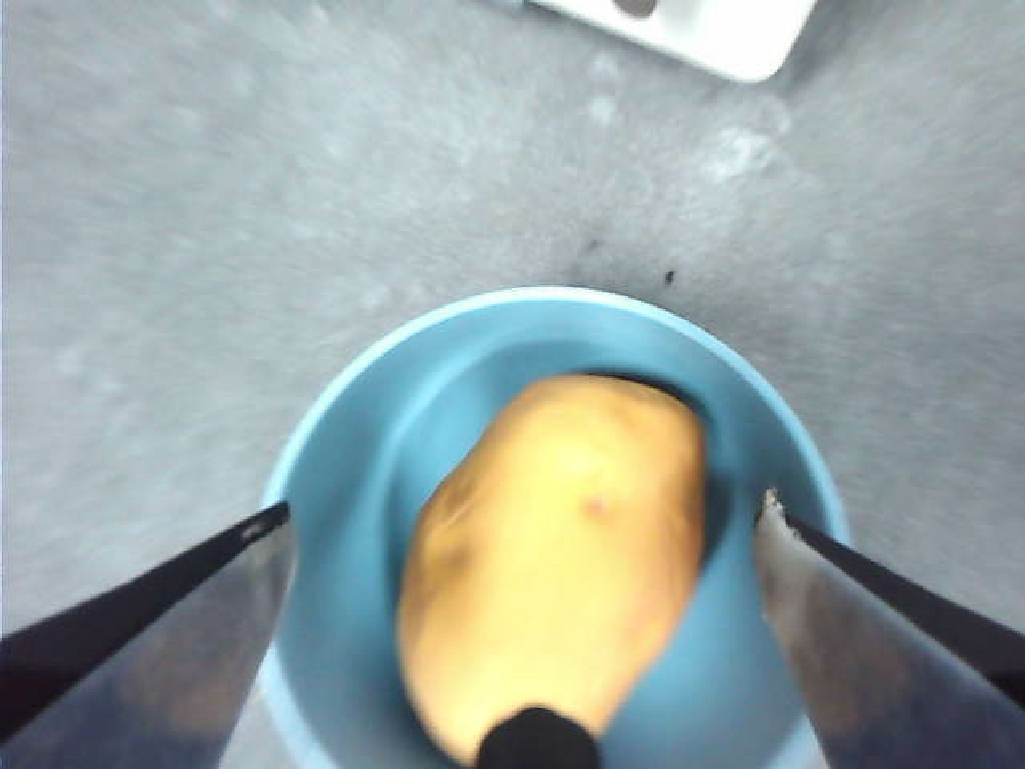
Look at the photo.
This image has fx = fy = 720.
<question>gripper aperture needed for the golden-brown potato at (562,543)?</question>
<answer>about 6.0 cm</answer>
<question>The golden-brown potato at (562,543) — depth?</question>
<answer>about 14.6 cm</answer>
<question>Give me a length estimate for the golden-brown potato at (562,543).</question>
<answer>about 9.3 cm</answer>
